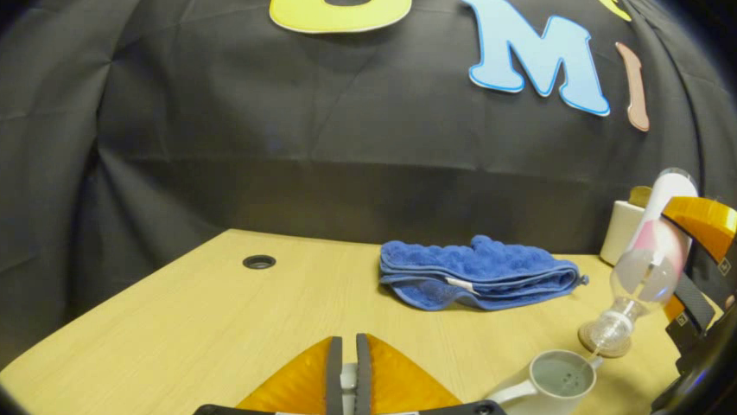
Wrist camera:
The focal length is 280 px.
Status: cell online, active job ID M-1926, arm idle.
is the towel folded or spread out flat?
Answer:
The towel is folded.
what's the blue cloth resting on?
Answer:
It's resting on the light wood table.
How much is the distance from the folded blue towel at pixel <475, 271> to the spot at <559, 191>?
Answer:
12.9 inches
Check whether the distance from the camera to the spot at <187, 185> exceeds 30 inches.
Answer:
Nope
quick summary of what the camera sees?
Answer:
A light wood table in front of a black cloth backdrop with colourful letters, holding a folded blue towel, a white cup and a clear bottle-like item, with orange and black gripper fingers in view.
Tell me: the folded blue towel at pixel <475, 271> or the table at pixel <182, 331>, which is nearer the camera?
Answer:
The table
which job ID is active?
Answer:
M-1926
